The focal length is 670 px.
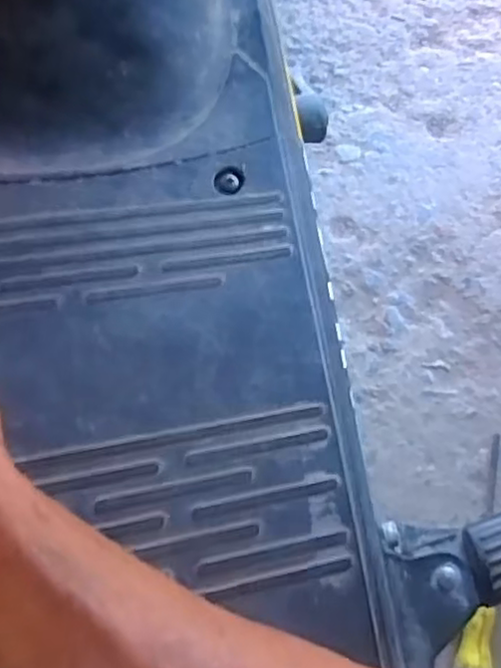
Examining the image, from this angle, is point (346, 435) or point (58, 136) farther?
point (58, 136)

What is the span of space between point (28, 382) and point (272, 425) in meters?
0.106

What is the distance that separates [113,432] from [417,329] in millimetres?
380

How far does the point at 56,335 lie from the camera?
32.2 centimetres

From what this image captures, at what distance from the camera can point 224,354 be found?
1.048ft

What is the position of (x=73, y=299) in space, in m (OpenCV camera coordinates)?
(-0.078, -0.019, 0.326)

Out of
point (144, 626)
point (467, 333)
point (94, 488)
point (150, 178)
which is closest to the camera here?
point (144, 626)

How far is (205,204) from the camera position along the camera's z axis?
0.339 meters

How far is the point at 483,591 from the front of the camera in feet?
1.110

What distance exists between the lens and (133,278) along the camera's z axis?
32.8cm

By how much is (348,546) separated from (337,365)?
7.7cm

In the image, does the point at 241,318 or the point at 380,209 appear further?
the point at 380,209

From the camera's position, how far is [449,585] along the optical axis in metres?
0.339

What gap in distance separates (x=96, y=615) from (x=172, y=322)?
0.124 m

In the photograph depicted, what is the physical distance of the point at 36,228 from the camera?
334 millimetres

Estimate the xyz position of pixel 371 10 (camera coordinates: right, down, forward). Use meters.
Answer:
(0.138, -0.379, 0.721)

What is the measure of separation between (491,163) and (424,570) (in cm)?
45.4

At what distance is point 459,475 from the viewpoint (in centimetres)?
58.1

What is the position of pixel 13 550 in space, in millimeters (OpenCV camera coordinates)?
(-72, 66, 248)

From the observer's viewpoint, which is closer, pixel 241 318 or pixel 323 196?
pixel 241 318

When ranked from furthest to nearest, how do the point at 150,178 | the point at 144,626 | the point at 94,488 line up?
the point at 150,178 → the point at 94,488 → the point at 144,626

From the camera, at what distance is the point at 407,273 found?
63.5 centimetres

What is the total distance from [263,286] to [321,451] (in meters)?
0.081
